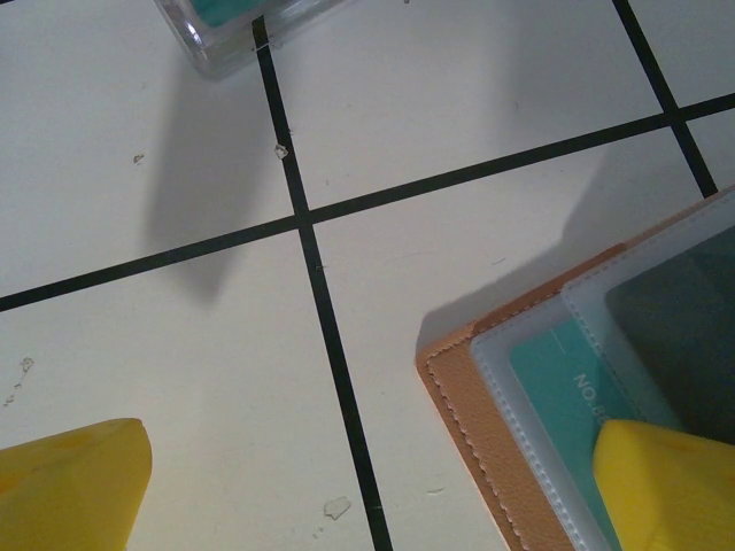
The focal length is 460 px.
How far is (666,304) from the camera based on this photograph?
9.9cm

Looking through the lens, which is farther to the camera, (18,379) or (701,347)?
(18,379)

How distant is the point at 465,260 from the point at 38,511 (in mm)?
95

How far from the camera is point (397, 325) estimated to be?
0.365 feet

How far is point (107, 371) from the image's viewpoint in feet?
0.378

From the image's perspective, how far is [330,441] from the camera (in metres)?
0.107

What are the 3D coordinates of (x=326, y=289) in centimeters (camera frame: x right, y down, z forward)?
(-1.0, 0.3, 11.5)

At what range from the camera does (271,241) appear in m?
0.119

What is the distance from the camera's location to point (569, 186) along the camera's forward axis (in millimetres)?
115

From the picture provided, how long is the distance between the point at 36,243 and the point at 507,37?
5.61 inches

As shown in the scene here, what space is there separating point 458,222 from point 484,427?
0.163ft

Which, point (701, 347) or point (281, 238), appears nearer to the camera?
point (701, 347)

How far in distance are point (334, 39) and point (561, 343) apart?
102 mm

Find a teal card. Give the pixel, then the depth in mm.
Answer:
(551, 373), 100 mm

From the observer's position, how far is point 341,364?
0.110m

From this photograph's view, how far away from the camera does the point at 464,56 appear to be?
125 millimetres

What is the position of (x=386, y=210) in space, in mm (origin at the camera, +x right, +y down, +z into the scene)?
(5, -17, 118)
